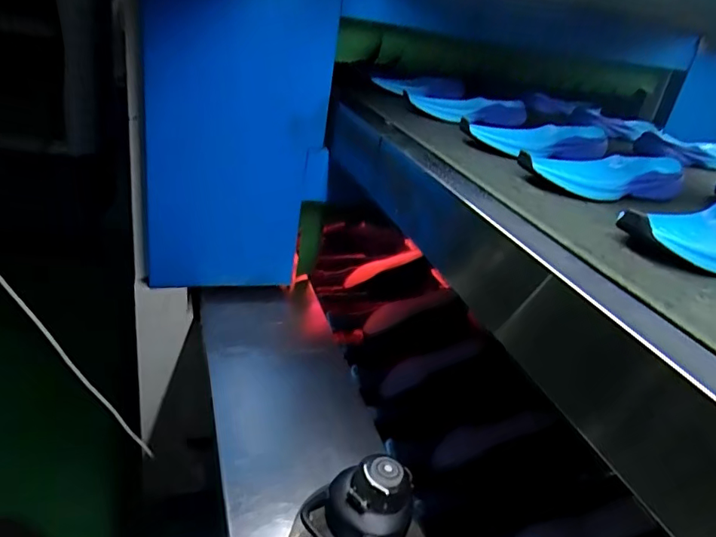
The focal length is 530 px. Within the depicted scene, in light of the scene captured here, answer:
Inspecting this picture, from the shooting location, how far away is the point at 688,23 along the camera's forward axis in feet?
3.45

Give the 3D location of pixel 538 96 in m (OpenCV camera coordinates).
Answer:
(0.396, -0.376, 1.153)

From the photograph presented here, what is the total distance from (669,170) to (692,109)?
2.166ft

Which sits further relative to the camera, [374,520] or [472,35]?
[472,35]

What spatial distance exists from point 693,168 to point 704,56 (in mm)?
370

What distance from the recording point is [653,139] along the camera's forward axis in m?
0.92

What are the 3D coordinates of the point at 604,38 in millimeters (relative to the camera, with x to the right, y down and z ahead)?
(482, -448, 1027)

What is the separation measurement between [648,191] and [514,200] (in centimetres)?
22.3

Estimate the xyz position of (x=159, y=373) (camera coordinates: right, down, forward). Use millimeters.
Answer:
(-414, 219, 1097)

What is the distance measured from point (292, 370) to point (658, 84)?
1.02 meters

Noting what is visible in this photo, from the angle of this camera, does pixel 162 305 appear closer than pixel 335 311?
Yes

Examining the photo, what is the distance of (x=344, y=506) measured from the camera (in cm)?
44.5

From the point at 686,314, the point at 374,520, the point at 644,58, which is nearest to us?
the point at 686,314

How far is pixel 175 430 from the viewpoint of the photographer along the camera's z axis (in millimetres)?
1155

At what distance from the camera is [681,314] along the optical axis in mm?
394

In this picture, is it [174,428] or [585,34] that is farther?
[174,428]

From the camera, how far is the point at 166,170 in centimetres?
129.1

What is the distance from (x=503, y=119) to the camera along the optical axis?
37.48 inches

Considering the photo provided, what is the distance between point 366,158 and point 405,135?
0.09m

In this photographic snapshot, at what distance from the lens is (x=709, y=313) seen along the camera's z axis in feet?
1.34

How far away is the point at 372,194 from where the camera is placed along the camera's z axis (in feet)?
2.40

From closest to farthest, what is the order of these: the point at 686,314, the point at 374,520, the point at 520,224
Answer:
the point at 686,314 → the point at 374,520 → the point at 520,224

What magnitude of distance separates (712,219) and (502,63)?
63.2cm
